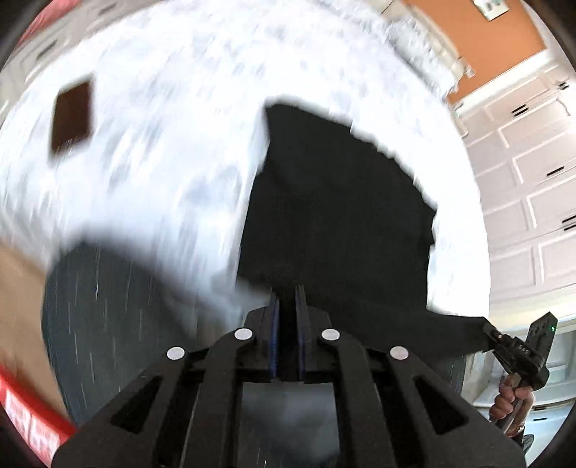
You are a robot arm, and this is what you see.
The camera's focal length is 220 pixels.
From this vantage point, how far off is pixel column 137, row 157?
23.9 cm
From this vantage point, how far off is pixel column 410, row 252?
41.5 cm
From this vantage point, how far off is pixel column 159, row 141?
25.9 cm
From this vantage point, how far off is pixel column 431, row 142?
72.2 cm
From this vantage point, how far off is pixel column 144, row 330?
19.9 cm
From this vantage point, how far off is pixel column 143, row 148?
24.6 cm
